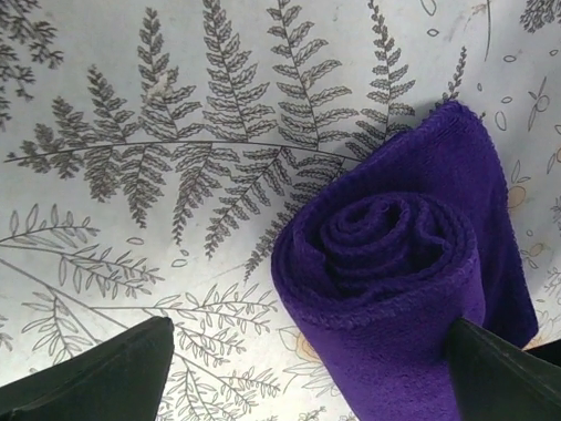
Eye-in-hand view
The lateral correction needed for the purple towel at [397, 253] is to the right.
